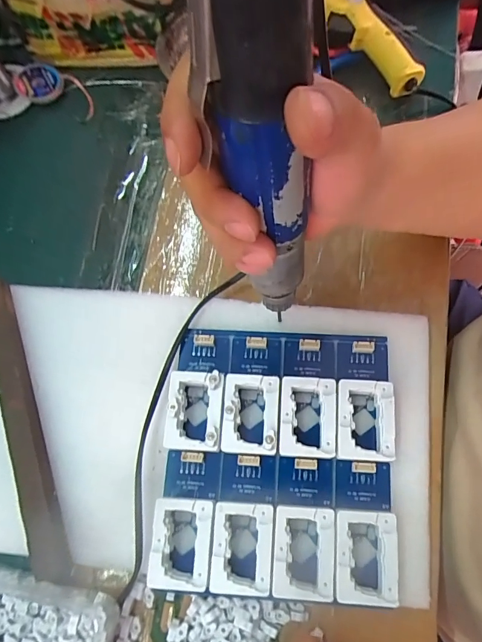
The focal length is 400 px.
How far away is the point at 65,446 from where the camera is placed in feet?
0.996

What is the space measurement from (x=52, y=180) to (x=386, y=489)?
1.333 feet

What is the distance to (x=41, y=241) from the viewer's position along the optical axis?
394 mm

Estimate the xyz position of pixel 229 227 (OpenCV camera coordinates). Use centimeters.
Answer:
(-0.5, -4.1, 19.3)

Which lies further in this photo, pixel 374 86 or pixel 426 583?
pixel 374 86

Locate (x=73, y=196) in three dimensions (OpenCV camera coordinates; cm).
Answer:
(-15.8, -11.3, 40.8)

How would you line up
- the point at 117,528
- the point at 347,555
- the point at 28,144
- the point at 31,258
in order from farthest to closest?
1. the point at 28,144
2. the point at 31,258
3. the point at 117,528
4. the point at 347,555

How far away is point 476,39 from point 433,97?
162mm

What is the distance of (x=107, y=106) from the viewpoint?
437 mm

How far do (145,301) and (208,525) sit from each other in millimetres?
184

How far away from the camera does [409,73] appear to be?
0.387 metres

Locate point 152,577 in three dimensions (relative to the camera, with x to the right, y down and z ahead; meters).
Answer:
(-0.058, 0.168, 0.241)

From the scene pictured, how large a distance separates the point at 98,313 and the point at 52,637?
236 mm

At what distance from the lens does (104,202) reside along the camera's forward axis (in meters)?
0.397

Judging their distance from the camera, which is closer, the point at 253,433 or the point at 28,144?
the point at 253,433

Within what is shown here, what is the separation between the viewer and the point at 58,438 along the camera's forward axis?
0.306 metres

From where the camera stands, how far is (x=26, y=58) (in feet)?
1.512

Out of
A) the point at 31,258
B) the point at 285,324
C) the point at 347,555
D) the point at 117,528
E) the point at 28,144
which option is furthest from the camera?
the point at 28,144

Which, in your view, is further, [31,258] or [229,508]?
[31,258]

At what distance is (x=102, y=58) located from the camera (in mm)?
449

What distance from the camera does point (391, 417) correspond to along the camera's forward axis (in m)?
0.269

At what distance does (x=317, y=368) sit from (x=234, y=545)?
0.143 m

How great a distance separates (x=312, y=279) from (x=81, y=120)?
0.285 metres
